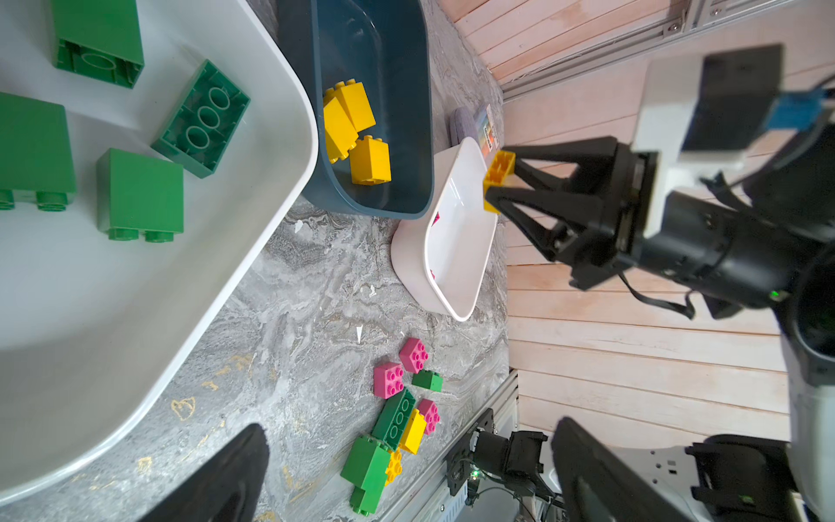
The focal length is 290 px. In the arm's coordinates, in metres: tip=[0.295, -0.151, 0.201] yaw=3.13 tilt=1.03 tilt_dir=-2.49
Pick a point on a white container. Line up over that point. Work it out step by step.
White container: at (108, 309)
Spot straight below the gripper: (190, 363)
Error right in the image ~ -0.044 m
Error up in the image ~ 0.036 m
Image right, in the arm's axes = (cos(yaw), sin(yaw)) = (cos(3.13), sin(3.13)) = (-1.000, 0.012)
Image up, in the arm's axes = (-sin(yaw), cos(yaw)) = (-0.012, -1.000)
Move = error right * image right + error up * image up = -0.044 * (-1.000, 0.012) + 0.036 * (-0.012, -1.000) = (0.044, -0.037) m
New position = tip + move = (0.295, -0.151) + (0.044, -0.037) = (0.339, -0.188) m
Length of the move = sqrt(0.044**2 + (-0.037)**2) = 0.057 m
Lined up to begin with (within 0.02 m)? 0.057 >= 0.02, so no
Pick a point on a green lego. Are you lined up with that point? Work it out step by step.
Green lego: at (140, 182)
Spot straight below the gripper: (190, 363)
Error right in the image ~ -0.041 m
Error up in the image ~ 0.102 m
Image right, in the arm's axes = (cos(yaw), sin(yaw)) = (cos(3.13), sin(3.13)) = (-1.000, 0.012)
Image up, in the arm's axes = (-sin(yaw), cos(yaw)) = (-0.012, -1.000)
Move = error right * image right + error up * image up = -0.041 * (-1.000, 0.012) + 0.102 * (-0.012, -1.000) = (0.040, -0.102) m
New position = tip + move = (0.295, -0.151) + (0.040, -0.102) = (0.335, -0.253) m
Length of the move = sqrt(0.040**2 + (-0.102)**2) = 0.110 m
Lined up (within 0.02 m)? 0.110 >= 0.02, so no
